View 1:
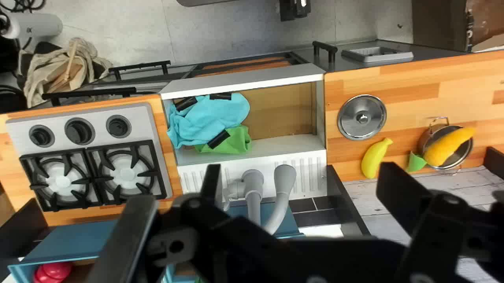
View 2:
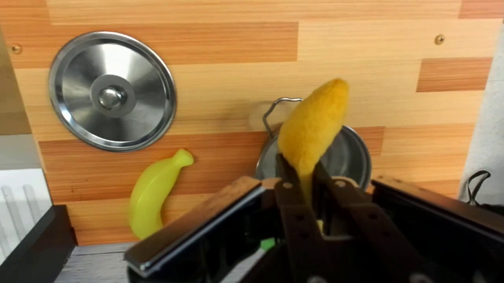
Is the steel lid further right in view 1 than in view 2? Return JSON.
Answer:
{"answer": "yes"}
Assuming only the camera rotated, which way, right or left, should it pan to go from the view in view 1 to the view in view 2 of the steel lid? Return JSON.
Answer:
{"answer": "right"}
